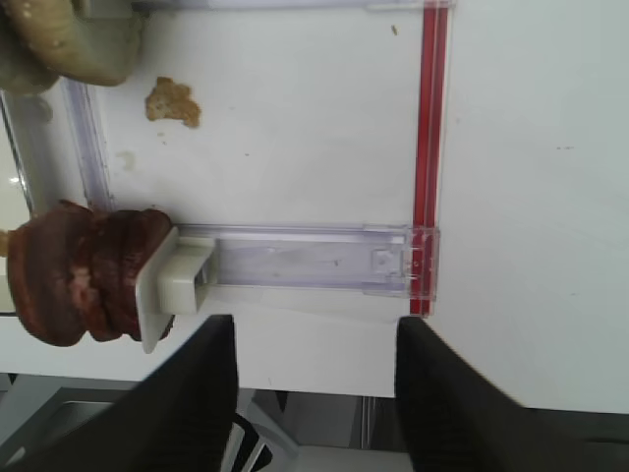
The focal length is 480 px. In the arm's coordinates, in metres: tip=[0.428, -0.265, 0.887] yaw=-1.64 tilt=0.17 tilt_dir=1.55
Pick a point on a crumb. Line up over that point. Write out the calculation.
Crumb: pixel (169, 102)
Where the gripper would land: (358, 195)
Gap right in the picture ≈ -0.089 m
Gap up in the picture ≈ 0.041 m
Picture right, in the arm's axes = (cos(yaw), sin(yaw)) = (cos(-1.64), sin(-1.64)) = (-0.069, -0.998)
Picture up, in the arm's axes = (-sin(yaw), cos(yaw)) = (0.998, -0.069)
Move = gap right × picture right + gap up × picture up = -0.089 × (-0.069, -0.998) + 0.041 × (0.998, -0.069) = (0.047, 0.086) m
New position = tip + move = (0.428, -0.265) + (0.047, 0.086) = (0.475, -0.179) m
Distance to move = √(0.047² + 0.086²) = 0.098 m
Lined up before moving (within 0.02 m)? 0.098 ≥ 0.02, so no
